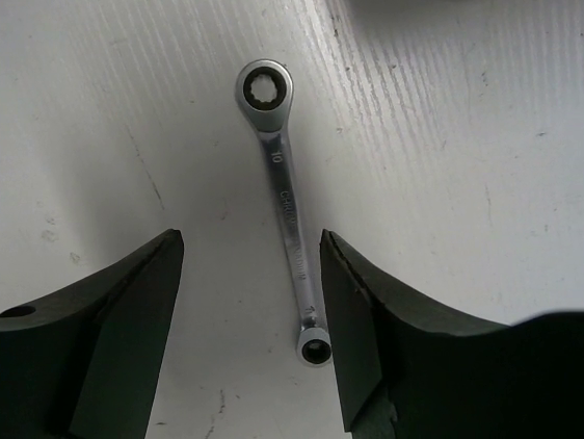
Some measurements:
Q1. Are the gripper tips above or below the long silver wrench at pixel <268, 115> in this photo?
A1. below

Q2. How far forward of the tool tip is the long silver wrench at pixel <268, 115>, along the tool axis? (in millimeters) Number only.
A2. 43

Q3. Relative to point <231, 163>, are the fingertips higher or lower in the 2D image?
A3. lower

